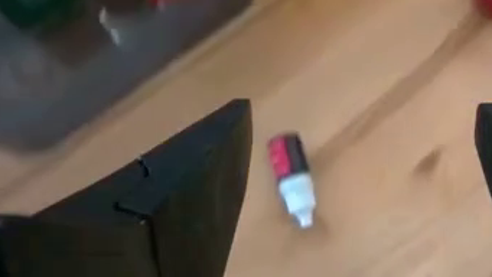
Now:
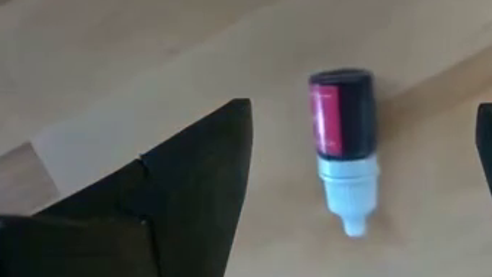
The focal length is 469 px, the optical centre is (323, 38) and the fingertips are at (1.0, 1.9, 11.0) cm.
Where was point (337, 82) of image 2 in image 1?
[284, 137]
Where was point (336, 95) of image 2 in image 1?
[285, 143]
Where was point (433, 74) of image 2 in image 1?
[330, 137]
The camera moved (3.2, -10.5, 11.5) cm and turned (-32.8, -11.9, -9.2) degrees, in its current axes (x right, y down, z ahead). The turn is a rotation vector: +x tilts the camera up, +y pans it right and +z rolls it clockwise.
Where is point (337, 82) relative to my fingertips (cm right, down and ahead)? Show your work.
In image 1: (284, 137)
Lens distortion: small
Corrected for the turn = (284, 137) rotated by (32.8, 11.9, 9.2) degrees = (392, -141)
Parallax in y = -141 − 82 = -223 px
Pixels from centre = -141 − 38 = -179 px
Depth = (focal length × move down − pixels from centre × move ahead) / parallax = (469 × (-10.5) − (-179) × 11.5) / (-223) = (-4924.5 − (-2058.5)) / (-223) = -2866 / (-223) = 12.9 cm
Right of the camera = (x − centre x) × depth / focal length = (337 − 323) × 12.9 / 469 = 0.4 cm
Down from the camera = (y − centre y) × depth / focal length = (82 − 38) × 12.9 / 469 = 1.2 cm
Offset = (right, down, depth) − fingertips = (0.4, 1.2, 12.9) − (1.0, 1.9, 11.0) = (-0.6, -0.7, 1.9) cm
Would closing now pinch that exact spot? no
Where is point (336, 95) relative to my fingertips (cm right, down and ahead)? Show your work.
In image 1: (285, 143)
Lens distortion: small
Corrected for the turn = (285, 143) rotated by (32.8, 11.9, 9.2) degrees = (391, -134)
Parallax in y = -134 − 95 = -229 px
Pixels from centre = -134 − 38 = -172 px
Depth = (focal length × move down − pixels from centre × move ahead) / parallax = (469 × (-10.5) − (-172) × 11.5) / (-229) = (-4924.5 − (-1978)) / (-229) = -2946.5 / (-229) = 12.9 cm
Right of the camera = (x − centre x) × depth / focal length = (336 − 323) × 12.9 / 469 = 0.4 cm
Down from the camera = (y − centre y) × depth / focal length = (95 − 38) × 12.9 / 469 = 1.6 cm
Offset = (right, down, depth) − fingertips = (0.4, 1.6, 12.9) − (1.0, 1.9, 11.0) = (-0.6, -0.3, 1.9) cm
Would closing now pinch that exact spot? no
